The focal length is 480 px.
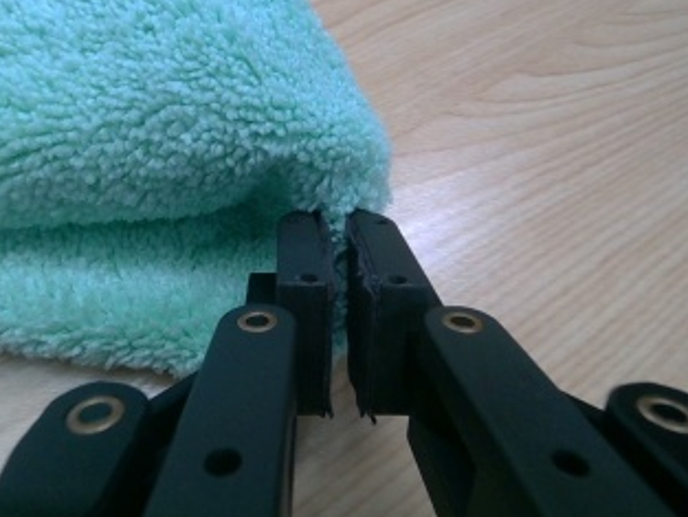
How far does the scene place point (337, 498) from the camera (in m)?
0.10

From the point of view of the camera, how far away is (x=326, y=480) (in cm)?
9.6

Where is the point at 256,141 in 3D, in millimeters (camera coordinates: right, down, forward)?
(-15, -20, 81)

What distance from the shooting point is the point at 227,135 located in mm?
79

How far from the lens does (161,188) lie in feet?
0.26

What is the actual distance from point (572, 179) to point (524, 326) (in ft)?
0.17

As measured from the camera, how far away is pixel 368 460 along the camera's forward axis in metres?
0.10

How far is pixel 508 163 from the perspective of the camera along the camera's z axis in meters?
0.14

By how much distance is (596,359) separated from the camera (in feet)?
0.40

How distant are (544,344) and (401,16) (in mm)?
114

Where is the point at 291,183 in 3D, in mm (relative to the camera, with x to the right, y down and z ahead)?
(-10, -14, 87)

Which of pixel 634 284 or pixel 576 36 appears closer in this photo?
pixel 634 284

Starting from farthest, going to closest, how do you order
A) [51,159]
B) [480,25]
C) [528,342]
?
[480,25], [528,342], [51,159]

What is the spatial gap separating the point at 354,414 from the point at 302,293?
4.2cm

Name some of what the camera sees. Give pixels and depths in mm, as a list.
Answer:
- green towel (67, 148): 73 mm
- tabletop (581, 135): 154 mm

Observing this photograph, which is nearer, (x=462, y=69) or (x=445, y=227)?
(x=445, y=227)

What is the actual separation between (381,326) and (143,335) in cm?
4.3

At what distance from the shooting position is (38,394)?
0.09 metres
